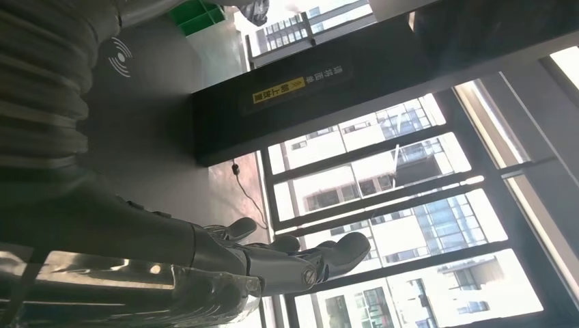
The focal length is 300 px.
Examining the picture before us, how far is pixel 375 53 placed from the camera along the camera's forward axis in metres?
0.461

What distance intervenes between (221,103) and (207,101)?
0.100 ft

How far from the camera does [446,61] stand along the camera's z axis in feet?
1.385

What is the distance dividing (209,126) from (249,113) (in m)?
0.074

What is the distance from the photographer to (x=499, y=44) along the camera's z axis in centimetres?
41.0

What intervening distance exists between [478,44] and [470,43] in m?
0.011

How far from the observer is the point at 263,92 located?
1.623ft

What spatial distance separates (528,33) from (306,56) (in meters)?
0.316

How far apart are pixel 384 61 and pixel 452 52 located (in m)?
0.095

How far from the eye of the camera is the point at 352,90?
44.6cm

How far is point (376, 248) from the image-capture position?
273.0 cm

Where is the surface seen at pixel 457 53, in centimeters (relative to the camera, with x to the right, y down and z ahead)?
(24.5, -16.5, 42.2)

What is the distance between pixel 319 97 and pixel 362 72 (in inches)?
2.99

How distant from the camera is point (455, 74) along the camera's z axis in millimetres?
419

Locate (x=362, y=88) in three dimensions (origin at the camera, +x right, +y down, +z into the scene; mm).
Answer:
(112, -120, 443)

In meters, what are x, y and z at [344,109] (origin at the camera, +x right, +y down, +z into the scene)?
(0.084, -0.087, 0.439)

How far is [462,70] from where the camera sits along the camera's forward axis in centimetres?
41.4

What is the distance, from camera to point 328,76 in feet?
1.543
